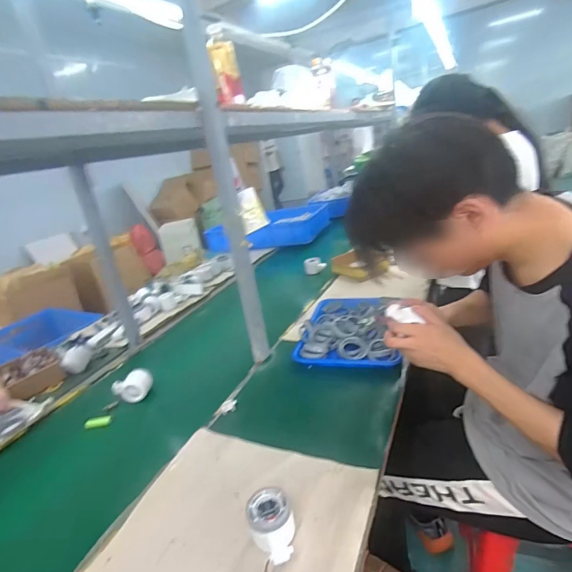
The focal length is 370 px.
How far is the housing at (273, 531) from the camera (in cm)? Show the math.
Endpoints: (261, 489), (284, 563)
Actual size ~ 10.0 cm
Size in the image = sqrt((284 - 261)**2 + (563 - 489)**2) = 77 px
Distance = focal length * actual size / size in the image = 370 * 10.0 / 77 = 48.1 cm
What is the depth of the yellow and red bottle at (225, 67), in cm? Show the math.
Endpoints: (218, 39), (233, 104)
Actual size ~ 16.2 cm
Size in the image = sqrt((233 - 218)**2 + (104 - 39)**2) = 67 px
Distance = focal length * actual size / size in the image = 370 * 16.2 / 67 = 89.5 cm
